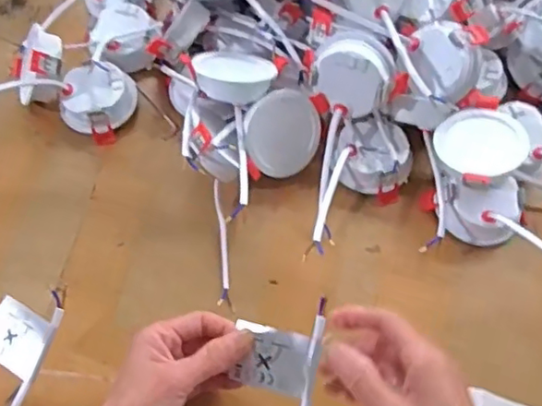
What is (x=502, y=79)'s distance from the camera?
578mm

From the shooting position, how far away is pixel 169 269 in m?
0.495

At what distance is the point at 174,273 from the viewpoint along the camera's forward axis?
494 mm

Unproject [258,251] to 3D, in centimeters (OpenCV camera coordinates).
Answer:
(-1.0, 4.1, 50.3)

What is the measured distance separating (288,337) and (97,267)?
0.616 feet

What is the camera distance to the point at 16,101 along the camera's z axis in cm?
55.6

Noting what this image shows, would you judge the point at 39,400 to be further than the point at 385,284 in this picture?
No

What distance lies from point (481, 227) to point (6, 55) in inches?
19.23

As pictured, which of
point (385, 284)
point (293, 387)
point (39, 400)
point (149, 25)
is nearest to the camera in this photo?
point (293, 387)

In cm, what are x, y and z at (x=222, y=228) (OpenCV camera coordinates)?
(-4.2, 2.2, 50.9)

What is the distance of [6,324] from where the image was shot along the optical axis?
413 millimetres

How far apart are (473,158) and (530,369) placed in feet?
0.567

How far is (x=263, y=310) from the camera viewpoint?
0.476 m

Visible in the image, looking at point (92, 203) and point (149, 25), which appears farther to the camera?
point (149, 25)

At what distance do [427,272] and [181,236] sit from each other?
20.8 centimetres

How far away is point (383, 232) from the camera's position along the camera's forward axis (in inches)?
20.57

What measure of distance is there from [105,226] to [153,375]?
179mm

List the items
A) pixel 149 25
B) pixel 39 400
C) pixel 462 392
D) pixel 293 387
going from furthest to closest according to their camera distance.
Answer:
pixel 149 25
pixel 39 400
pixel 293 387
pixel 462 392

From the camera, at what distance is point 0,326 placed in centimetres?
41.5

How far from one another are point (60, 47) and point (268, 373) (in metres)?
0.344

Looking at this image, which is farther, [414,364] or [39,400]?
[39,400]

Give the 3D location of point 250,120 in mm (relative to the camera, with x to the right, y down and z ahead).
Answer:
(-17, -69, 498)

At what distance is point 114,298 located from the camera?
1.575 ft
